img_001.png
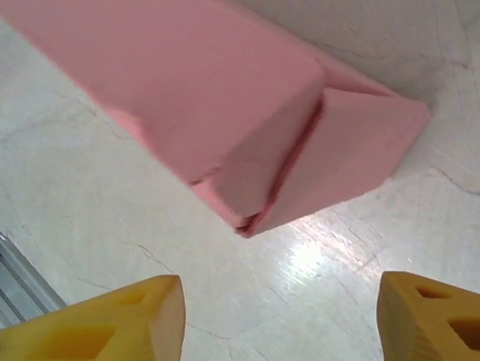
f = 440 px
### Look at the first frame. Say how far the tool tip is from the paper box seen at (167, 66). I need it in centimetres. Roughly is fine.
approximately 6 cm

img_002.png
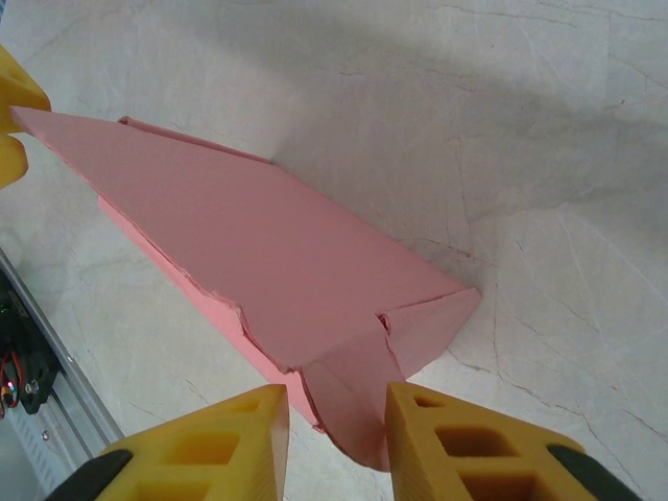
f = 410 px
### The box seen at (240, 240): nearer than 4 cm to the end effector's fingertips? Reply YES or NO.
NO

